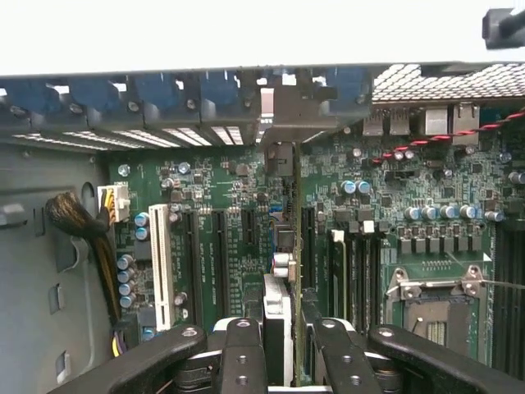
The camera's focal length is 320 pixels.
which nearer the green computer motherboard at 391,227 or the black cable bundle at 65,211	the black cable bundle
